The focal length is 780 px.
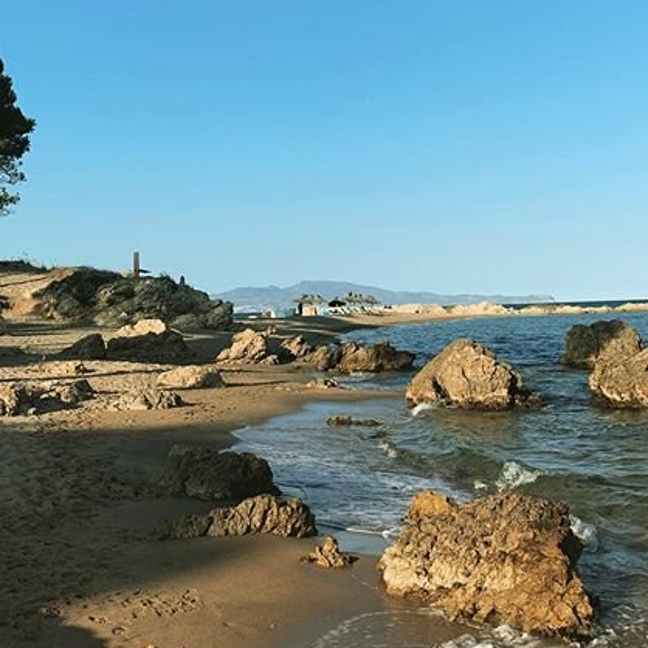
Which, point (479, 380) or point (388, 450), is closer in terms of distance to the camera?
point (388, 450)

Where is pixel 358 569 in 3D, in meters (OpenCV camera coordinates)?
(0.32, 2.30, 7.41)

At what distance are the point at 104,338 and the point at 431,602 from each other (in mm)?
25645

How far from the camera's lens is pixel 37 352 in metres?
25.4

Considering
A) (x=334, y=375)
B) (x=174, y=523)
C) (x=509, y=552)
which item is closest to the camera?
(x=509, y=552)

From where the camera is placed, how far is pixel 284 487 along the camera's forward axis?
1083cm

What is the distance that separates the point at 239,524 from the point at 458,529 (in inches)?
98.2

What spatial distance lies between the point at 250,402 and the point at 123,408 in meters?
4.30

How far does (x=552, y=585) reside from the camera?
242 inches

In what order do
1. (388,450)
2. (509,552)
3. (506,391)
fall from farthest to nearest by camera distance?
(506,391), (388,450), (509,552)

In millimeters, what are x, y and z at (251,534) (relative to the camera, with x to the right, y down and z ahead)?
(-768, 2221, 8293)

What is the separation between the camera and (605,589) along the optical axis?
7079 mm

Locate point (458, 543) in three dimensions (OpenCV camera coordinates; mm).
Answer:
(1131, 1863, 6784)

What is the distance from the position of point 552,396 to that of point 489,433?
7.43 m

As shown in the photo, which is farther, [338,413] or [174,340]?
[174,340]

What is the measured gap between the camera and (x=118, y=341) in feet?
91.2

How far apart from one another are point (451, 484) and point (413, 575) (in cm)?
506

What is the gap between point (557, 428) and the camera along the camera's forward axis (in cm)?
1723

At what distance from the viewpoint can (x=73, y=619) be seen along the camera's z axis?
5.81m

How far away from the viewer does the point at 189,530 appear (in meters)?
8.12

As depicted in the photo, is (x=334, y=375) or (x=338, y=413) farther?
(x=334, y=375)

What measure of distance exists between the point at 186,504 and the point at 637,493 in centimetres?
609

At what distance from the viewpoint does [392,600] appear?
6645mm
